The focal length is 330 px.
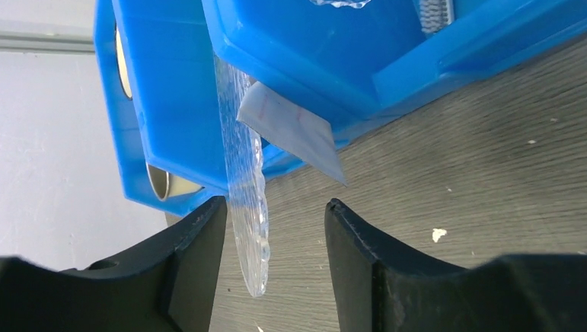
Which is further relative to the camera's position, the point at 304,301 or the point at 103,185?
the point at 103,185

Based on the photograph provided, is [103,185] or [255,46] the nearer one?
[255,46]

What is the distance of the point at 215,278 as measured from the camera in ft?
0.409

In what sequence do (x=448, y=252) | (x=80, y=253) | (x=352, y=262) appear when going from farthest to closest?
(x=80, y=253) → (x=448, y=252) → (x=352, y=262)

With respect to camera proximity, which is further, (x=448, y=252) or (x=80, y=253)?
(x=80, y=253)

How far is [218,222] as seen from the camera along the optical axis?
13.0 cm

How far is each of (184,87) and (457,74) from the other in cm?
20.5

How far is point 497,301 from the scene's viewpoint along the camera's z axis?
0.125ft

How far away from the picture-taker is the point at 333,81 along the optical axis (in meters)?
0.136

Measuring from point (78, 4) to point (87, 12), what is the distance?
25 millimetres

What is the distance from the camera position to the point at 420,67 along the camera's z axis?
0.126 metres

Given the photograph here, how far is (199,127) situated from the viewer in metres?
0.260

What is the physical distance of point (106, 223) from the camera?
671mm

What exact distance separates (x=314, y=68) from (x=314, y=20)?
0.83 inches

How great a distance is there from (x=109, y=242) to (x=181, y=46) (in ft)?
1.817

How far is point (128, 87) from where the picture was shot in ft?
1.121

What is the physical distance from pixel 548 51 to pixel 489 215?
76mm

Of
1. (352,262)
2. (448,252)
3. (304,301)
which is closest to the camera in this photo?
(352,262)

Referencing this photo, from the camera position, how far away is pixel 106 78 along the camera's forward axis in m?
0.372

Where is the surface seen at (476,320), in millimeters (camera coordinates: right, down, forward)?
(23, 20, 42)

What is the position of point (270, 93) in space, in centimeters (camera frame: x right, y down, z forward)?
(-1.0, -3.1, 14.2)

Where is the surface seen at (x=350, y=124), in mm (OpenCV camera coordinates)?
(28, -21, 165)

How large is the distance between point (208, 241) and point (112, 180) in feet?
2.260
